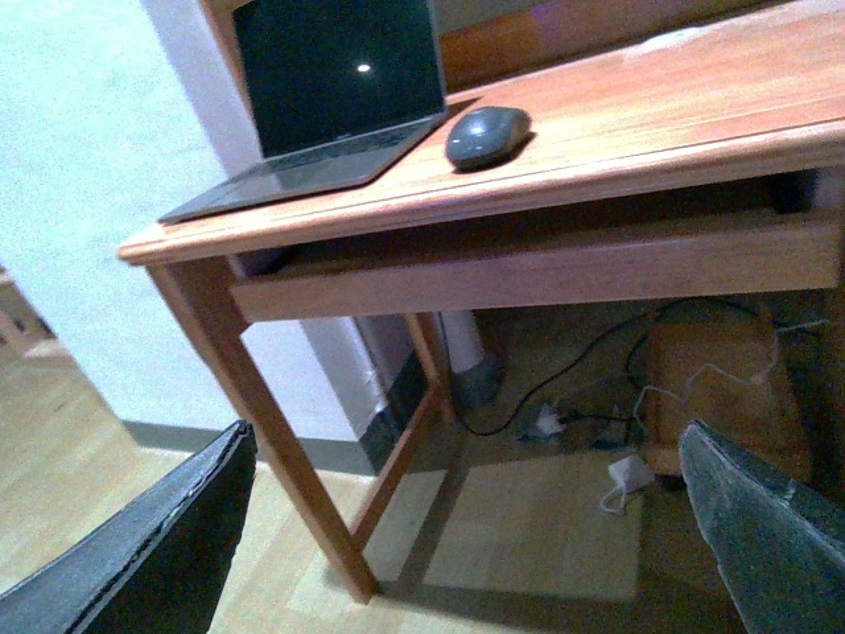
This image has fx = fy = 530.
Input: Depth to the domed oval mouse, please. In centimetres, please. Number only.
Output: 38.7
Input: aligned with the domed oval mouse within 2 centimetres? True or false?
Output: False
